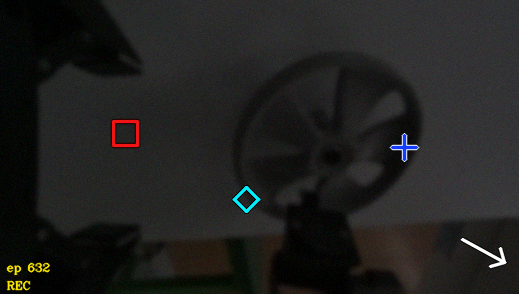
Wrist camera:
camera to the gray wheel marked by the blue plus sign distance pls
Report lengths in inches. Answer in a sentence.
The gray wheel marked by the blue plus sign is at a depth of 16.5 inches.
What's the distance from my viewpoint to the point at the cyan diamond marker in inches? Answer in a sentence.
From the lens, the point at the cyan diamond marker is about 23.0 inches away.
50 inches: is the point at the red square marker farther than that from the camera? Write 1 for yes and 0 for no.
0
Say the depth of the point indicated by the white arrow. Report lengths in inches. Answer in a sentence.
Looking through the camera, the point indicated by the white arrow is about 63.2 inches away.
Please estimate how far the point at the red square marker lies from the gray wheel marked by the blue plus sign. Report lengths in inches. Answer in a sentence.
In the real scene, the point at the red square marker and the gray wheel marked by the blue plus sign are separated by 19.3 inches, point to point.
